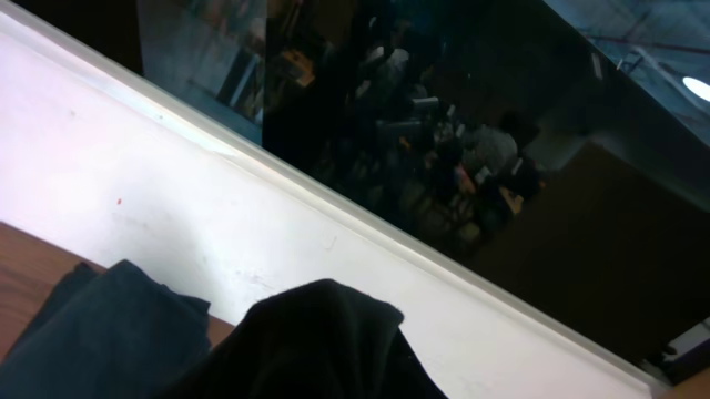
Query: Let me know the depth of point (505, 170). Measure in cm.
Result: 64.4 cm.
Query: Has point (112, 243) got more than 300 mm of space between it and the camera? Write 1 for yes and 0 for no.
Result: 1
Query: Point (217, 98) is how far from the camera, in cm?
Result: 58.3 cm.
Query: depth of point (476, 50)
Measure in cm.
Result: 54.8 cm.
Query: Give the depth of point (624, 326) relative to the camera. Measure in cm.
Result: 83.2 cm.
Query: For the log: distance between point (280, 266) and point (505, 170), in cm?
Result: 45.5 cm.
